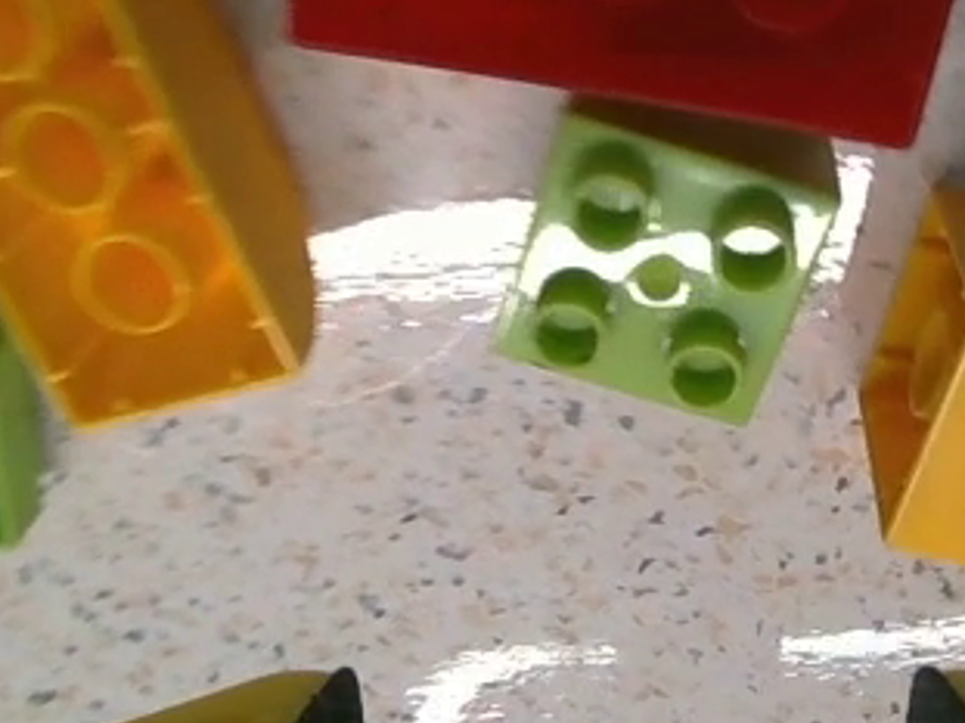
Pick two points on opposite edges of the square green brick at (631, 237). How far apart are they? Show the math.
True size: about 3.0 cm
Opposite edges: (539, 209), (803, 290)
Apparent size = sqrt((803 - 539)^2 + (290 - 209)^2) = 276 px
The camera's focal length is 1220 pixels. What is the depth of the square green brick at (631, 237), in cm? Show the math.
Depth = focal length * true size / apparent size = 1220 * 3.0 / 276 = 13.3 cm
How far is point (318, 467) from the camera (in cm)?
17.5
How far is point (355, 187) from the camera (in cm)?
15.4
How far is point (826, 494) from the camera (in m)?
0.170
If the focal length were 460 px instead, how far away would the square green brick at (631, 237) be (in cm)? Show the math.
Depth = focal length * true size / apparent size = 460 * 3.0 / 276 = 5.0 cm
